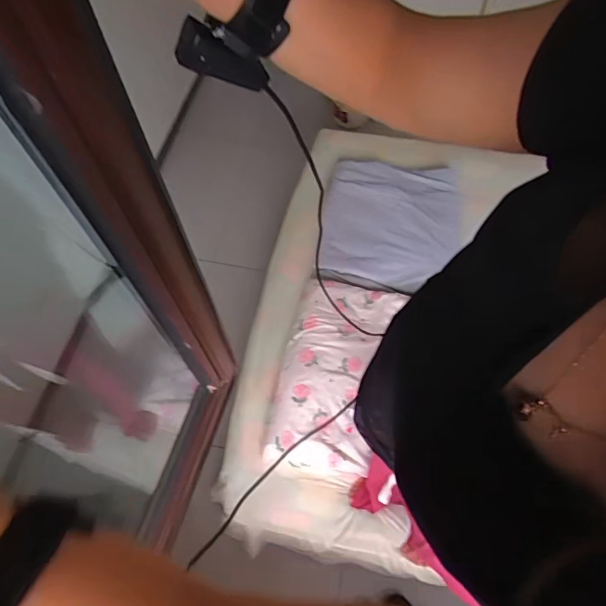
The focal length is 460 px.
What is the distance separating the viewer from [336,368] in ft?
4.24

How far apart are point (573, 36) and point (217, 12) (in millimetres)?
219

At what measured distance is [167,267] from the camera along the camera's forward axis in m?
0.52

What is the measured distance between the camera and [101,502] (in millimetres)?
1567

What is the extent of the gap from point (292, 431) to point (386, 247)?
2.298 ft

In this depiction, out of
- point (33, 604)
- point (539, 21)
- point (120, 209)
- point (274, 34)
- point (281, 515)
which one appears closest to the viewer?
point (33, 604)

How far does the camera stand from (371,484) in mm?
1236

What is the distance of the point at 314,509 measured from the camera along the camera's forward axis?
1217mm

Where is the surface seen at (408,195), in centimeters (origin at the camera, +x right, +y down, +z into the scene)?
(38.0, -38.4, 164.8)

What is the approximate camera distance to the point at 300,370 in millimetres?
1288

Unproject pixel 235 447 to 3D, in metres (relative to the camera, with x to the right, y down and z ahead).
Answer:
(-0.188, 0.403, 1.282)

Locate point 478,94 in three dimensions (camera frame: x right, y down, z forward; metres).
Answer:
(0.115, -0.137, 0.302)

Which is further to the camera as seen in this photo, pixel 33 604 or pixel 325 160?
pixel 325 160

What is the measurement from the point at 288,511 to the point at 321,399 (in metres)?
0.30

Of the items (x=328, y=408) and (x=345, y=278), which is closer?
(x=328, y=408)

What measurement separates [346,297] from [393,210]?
431 mm

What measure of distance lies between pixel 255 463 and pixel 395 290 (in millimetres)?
675

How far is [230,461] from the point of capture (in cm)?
126.4

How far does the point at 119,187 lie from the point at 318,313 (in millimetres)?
1002

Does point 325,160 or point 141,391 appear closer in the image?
point 141,391

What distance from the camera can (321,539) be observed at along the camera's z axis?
1183mm

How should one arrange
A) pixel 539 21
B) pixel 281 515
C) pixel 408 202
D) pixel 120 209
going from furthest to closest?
pixel 408 202 > pixel 281 515 > pixel 120 209 > pixel 539 21

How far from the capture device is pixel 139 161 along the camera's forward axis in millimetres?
401
